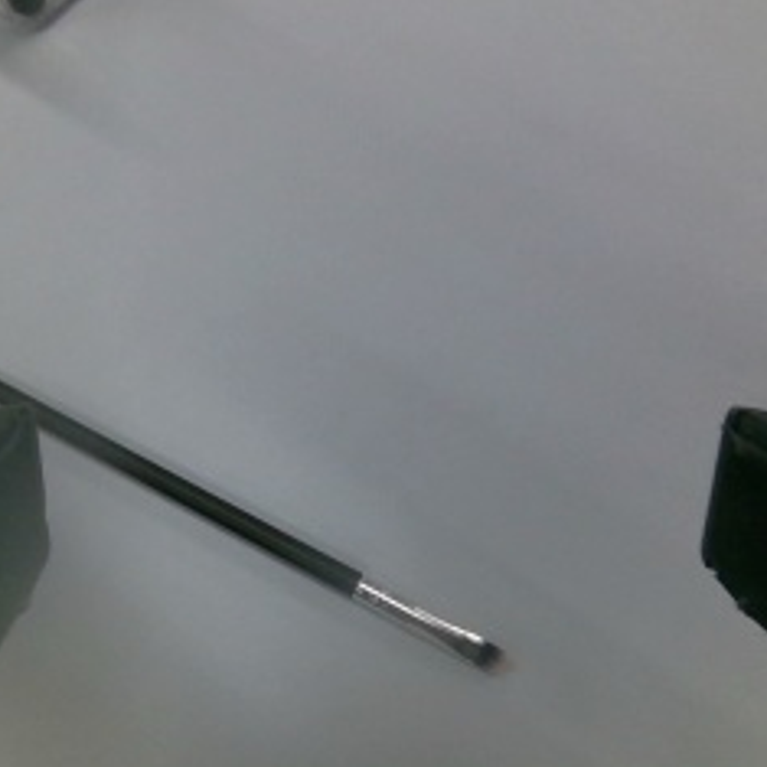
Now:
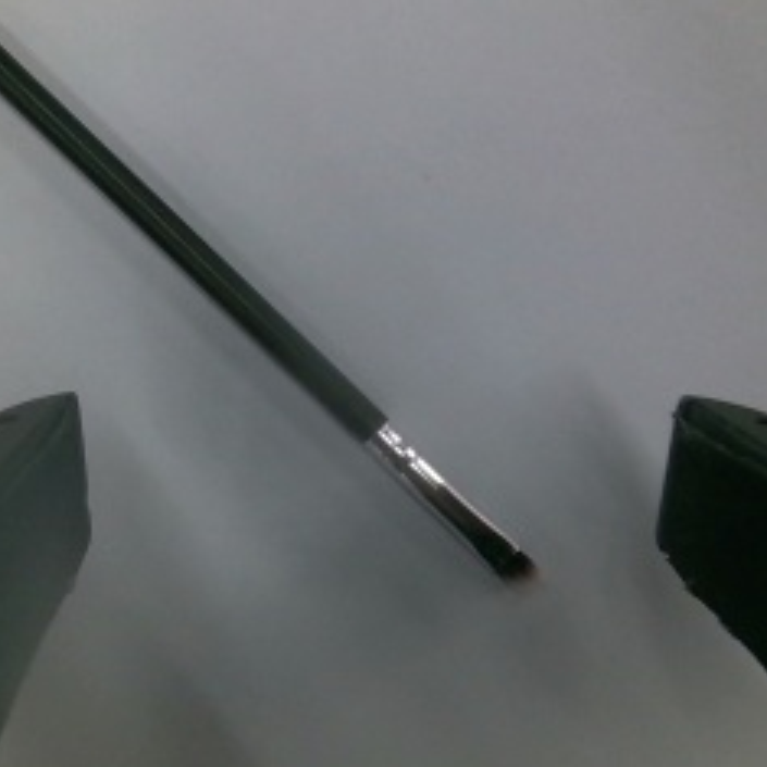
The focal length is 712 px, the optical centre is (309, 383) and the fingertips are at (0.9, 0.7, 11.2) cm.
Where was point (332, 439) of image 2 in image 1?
[315, 595]
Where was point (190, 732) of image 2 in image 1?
out of view
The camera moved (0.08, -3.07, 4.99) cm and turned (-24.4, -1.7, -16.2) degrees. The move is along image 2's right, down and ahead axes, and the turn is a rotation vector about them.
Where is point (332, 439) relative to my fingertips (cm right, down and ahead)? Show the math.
Same point in image 1: (315, 595)
Lens distortion: small
Corrected for the turn = (315, 595) rotated by (24.4, 1.7, 16.2) degrees = (320, 286)
Disparity in y = 286 - 439 = -153 px
Pixels from centre = 286 - 383 = -97 px
Depth = (focal length * move down - pixels from centre * move ahead) / disparity = (712 * (-3.07) - (-97) * 4.99) / (-153) = (-2185.84 - (-484.03)) / (-153) = -1701.81 / (-153) = 11.1 cm
Right of the camera = (x - centre x) * depth / focal length = (332 - 309) * 11.1 / 712 = 0.4 cm
Down from the camera = (y - centre y) * depth / focal length = (439 - 383) * 11.1 / 712 = 0.9 cm
Offset = (right, down, depth) - fingertips = (0.4, 0.9, 11.1) - (0.9, 0.7, 11.2) = (-0.5, 0.2, -0.1) cm
If I closed now, would that point be between the fingertips? yes
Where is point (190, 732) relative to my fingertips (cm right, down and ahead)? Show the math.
Same point in image 1: out of view, so can't triangulate
Depth: about 12.5 cm
Right of the camera = (x - centre x) * depth / focal length = (190 - 309) * 12.5 / 712 = -2.1 cm
Down from the camera = (y - centre y) * depth / focal length = (732 - 383) * 12.5 / 712 = 6.1 cm
Offset = (right, down, depth) - fingertips = (-2.1, 6.1, 12.5) - (0.9, 0.7, 11.2) = (-3.0, 5.4, 1.3) cm
If I closed now, would that point be between the fingertips? no
